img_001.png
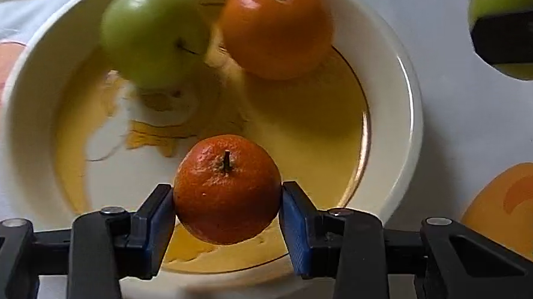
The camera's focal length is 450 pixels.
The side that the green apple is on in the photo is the left.
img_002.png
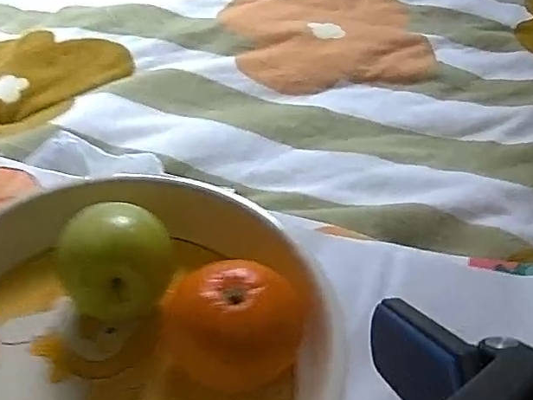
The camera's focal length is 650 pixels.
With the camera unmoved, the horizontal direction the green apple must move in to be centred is right.
